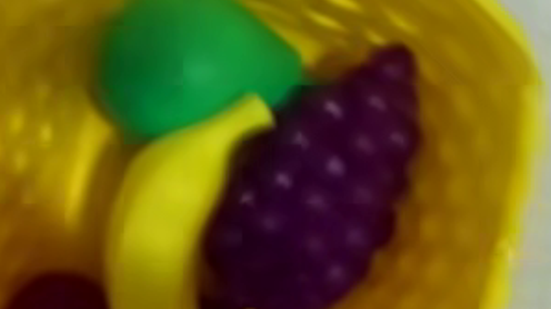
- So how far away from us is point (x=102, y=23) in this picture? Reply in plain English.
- Roughly 0.271 metres from the viewpoint.
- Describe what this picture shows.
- A blurry close-up shows colorful toy fruit, including a banana and purple grapes, lying in a yellow basket.
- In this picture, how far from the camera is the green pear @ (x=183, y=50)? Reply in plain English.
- It's about 0.241 metres away.
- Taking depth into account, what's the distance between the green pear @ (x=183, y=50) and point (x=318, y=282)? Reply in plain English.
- About 0.092 metres apart.
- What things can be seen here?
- A toy banana, a bunch of purple toy grapes, a green pear-shaped toy, part of a dark red object, and a yellow basket.
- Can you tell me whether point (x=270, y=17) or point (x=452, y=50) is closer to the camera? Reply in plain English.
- I'd say point (x=452, y=50).
